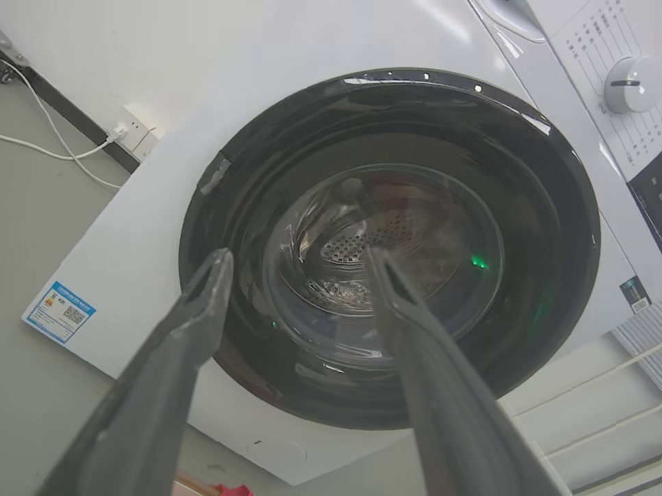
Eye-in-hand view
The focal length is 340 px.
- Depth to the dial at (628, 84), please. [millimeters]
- 358 millimeters
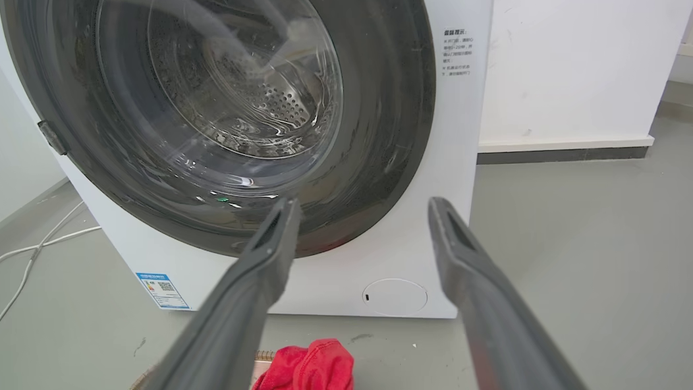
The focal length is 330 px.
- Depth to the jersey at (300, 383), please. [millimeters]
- 416 millimeters
